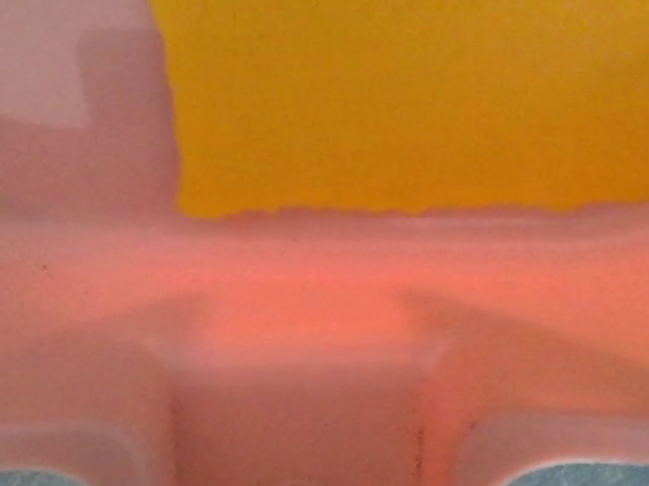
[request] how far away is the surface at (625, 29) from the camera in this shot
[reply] Roughly 3.1 inches
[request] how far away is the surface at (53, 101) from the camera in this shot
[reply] Roughly 3.1 inches
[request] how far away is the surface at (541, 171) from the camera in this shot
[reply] Roughly 3.2 inches
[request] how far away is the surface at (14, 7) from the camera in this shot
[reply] Roughly 3.0 inches
